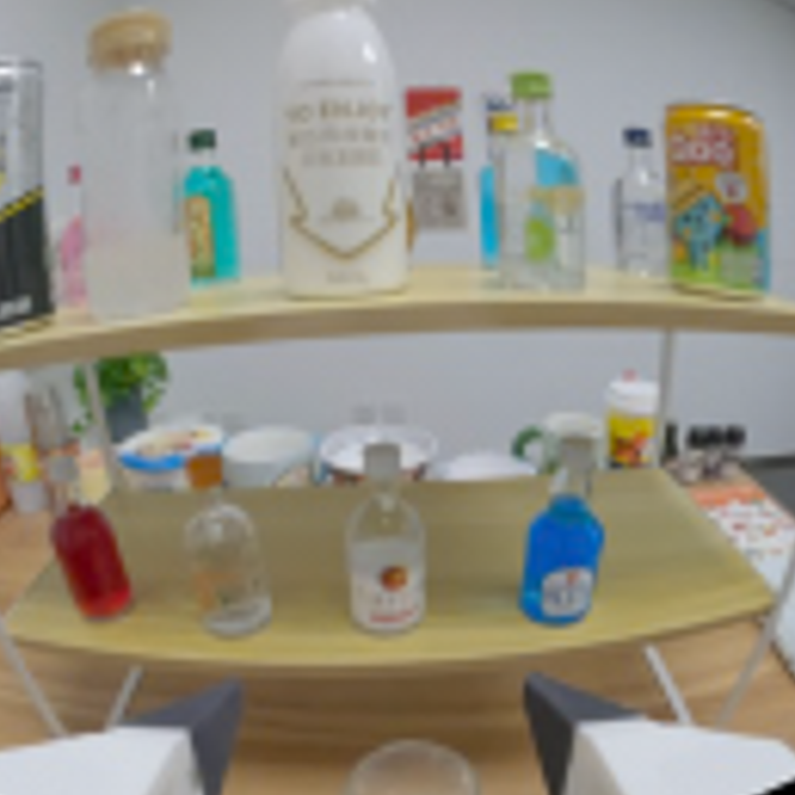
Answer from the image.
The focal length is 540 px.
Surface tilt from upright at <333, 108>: 1°
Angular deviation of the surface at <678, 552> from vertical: 89°
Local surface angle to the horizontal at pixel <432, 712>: 0°
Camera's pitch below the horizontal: 18°
